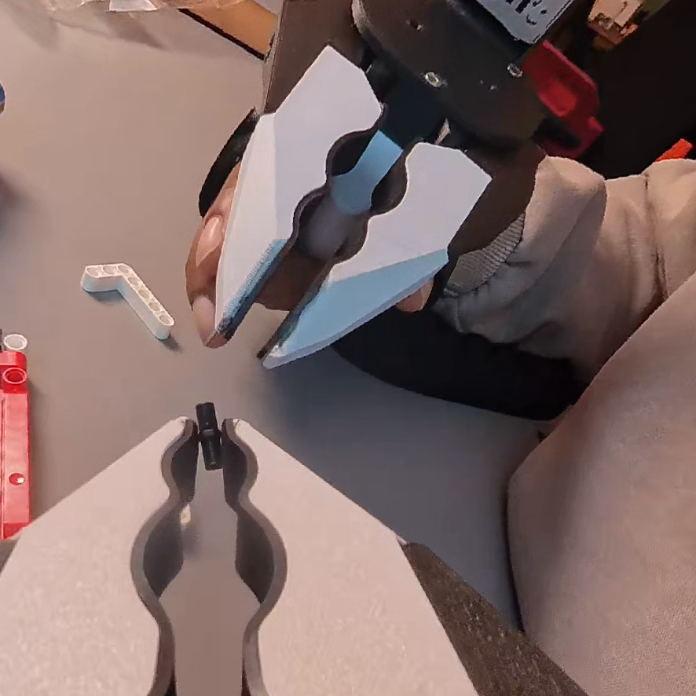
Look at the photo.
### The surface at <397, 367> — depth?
~336 mm.

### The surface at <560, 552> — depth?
~268 mm.

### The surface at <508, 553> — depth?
~286 mm.

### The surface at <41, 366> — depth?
~213 mm.

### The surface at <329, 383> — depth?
~309 mm.

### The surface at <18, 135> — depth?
~323 mm.

